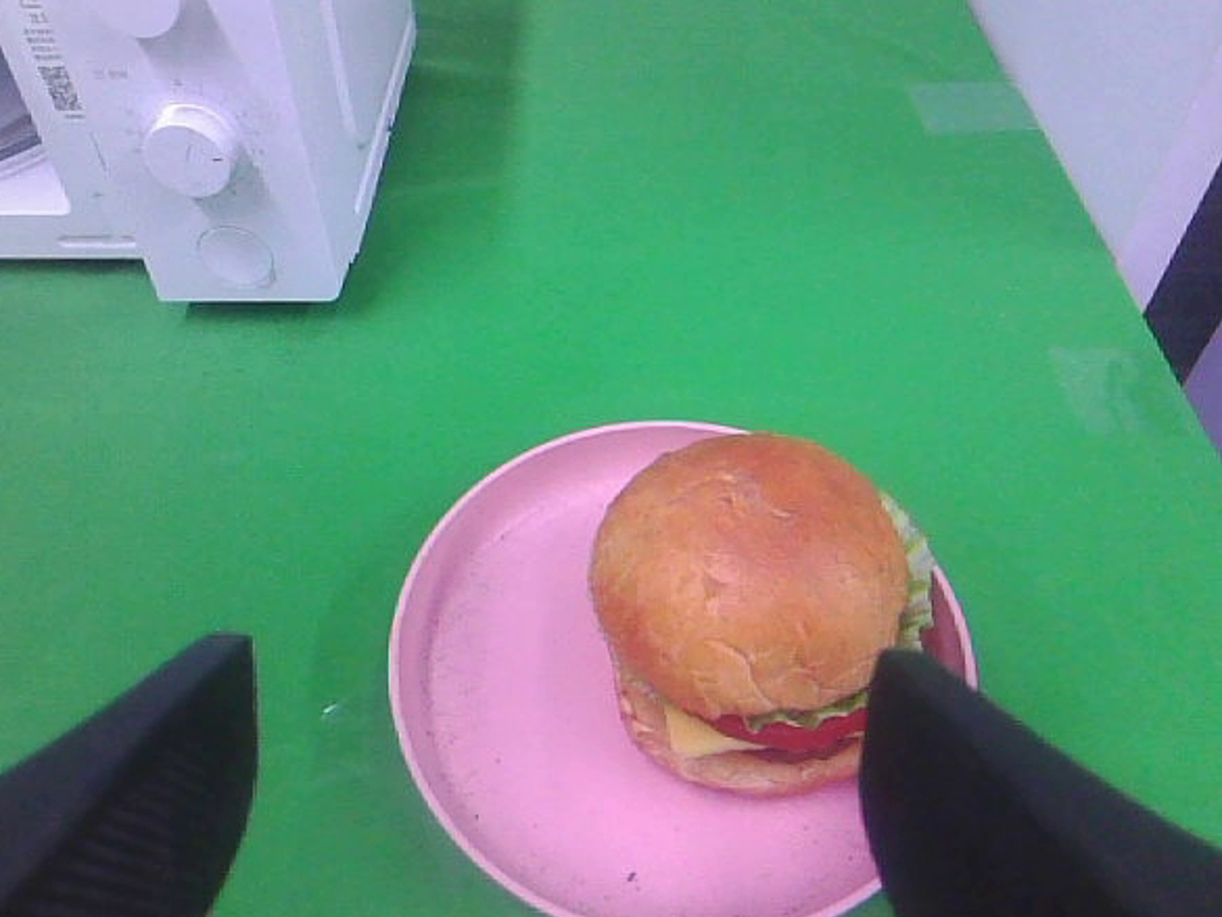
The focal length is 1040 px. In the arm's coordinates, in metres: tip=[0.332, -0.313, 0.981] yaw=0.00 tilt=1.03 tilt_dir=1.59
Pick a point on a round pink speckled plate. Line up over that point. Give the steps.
Round pink speckled plate: at (508, 713)
Spot straight below the gripper: below the picture
Gap right in the picture: about -0.025 m
Gap up in the picture: about 0.109 m
Picture right, in the arm's axes = (cos(yaw), sin(yaw)) = (cos(0.00), sin(0.00)) = (1.000, 0.000)
Picture up, in the arm's axes = (-sin(yaw), cos(yaw)) = (0.000, 1.000)
Move = gap right * picture right + gap up * picture up = -0.025 * (1.000, 0.000) + 0.109 * (0.000, 1.000) = (-0.025, 0.109) m
New position = tip + move = (0.332, -0.313) + (-0.025, 0.109) = (0.307, -0.204) m
Distance to move = sqrt((-0.025)^2 + 0.109^2) = 0.112 m
Lined up to begin with (within 0.02 m)? 0.112 >= 0.02, so no
